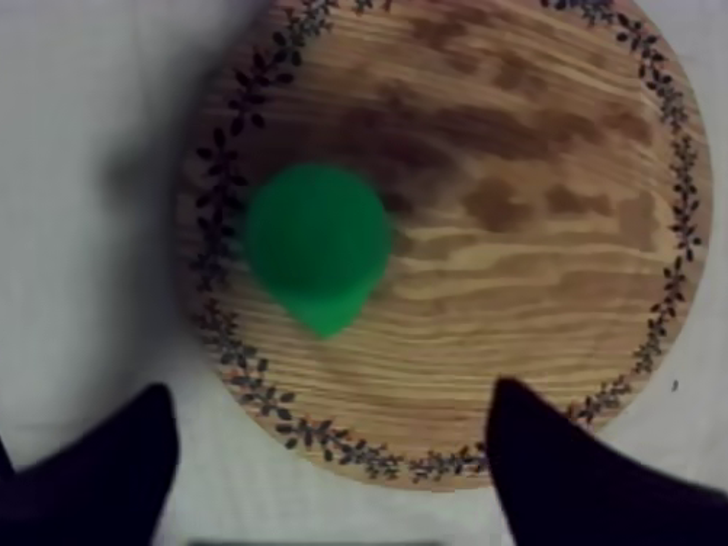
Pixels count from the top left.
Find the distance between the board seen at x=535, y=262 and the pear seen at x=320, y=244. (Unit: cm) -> roughly 13.5 cm
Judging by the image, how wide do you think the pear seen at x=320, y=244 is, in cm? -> roughly 6.0 cm
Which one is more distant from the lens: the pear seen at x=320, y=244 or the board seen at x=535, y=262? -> the board
